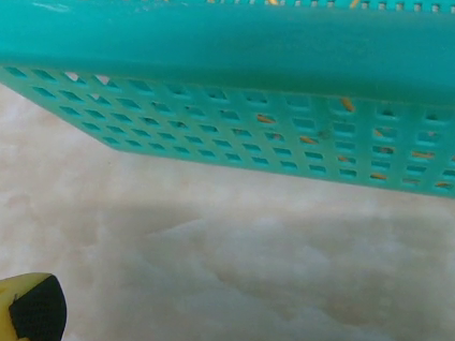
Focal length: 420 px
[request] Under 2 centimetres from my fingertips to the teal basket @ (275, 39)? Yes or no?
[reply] No
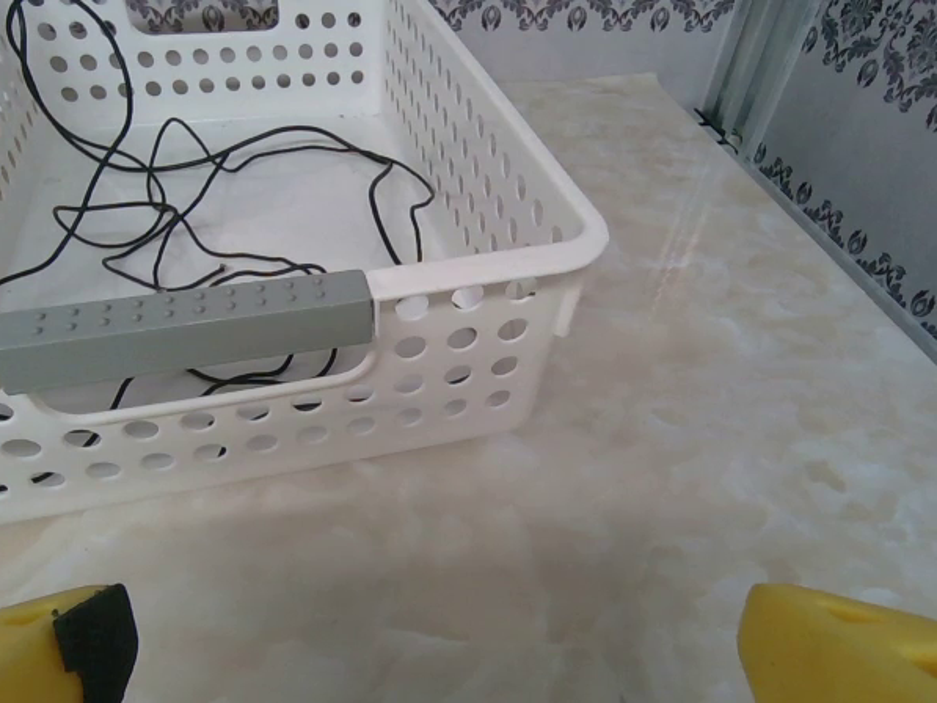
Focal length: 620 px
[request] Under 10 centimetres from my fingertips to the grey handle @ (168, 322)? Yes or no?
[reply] Yes
